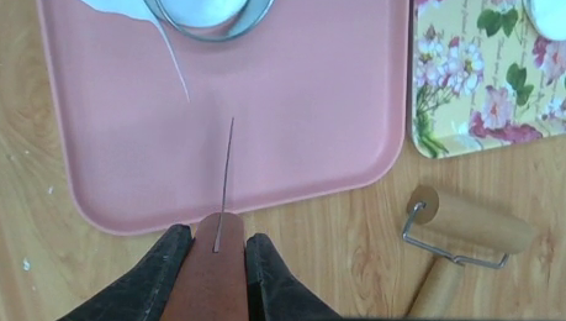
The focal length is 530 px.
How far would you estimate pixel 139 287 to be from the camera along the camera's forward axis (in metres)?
0.102

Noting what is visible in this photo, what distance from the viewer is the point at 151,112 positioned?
0.986ft

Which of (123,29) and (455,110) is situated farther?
(455,110)

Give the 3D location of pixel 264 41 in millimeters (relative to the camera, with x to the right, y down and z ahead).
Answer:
(-12, -71, 319)

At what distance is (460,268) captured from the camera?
41.6 centimetres

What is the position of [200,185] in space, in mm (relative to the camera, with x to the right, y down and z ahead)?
(-52, 16, 325)

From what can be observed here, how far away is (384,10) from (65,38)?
0.197m

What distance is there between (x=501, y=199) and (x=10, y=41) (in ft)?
1.244

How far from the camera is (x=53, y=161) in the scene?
0.284 m

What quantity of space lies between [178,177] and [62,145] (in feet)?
0.231

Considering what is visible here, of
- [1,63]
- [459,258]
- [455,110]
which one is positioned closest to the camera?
[1,63]

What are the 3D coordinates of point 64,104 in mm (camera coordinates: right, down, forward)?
(-118, -30, 278)

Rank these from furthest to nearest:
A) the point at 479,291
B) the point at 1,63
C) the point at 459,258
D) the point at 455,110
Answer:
the point at 479,291 → the point at 459,258 → the point at 455,110 → the point at 1,63

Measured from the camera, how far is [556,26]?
0.400m

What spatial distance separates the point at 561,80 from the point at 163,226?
331 mm

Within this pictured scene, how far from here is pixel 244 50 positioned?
1.035 ft

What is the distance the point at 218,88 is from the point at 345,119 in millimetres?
92

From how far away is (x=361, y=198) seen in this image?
1.260 ft

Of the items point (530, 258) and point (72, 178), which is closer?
point (72, 178)

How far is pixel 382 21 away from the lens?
0.350 metres

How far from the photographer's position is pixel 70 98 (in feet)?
0.916

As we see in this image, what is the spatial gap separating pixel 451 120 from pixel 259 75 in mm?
158

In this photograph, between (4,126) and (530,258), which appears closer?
(4,126)
